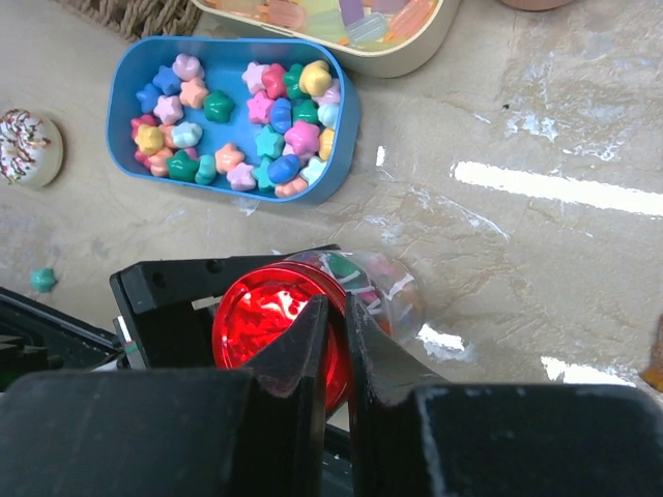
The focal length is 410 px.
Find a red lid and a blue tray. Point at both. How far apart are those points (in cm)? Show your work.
Red lid: pixel (263, 302), depth ≈ 16.2 cm
Blue tray: pixel (224, 57), depth ≈ 29.6 cm
Gap in the image plane ≈ 17.2 cm
Depth gap = 29.6 - 16.2 = 13.4 cm
Distance = sqrt(gap in the image plane^2 + depth gap^2) = sqrt(17.2^2 + 13.4^2) = 21.8 cm
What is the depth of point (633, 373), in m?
0.228
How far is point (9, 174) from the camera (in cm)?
36.2
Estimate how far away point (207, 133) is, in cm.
31.7
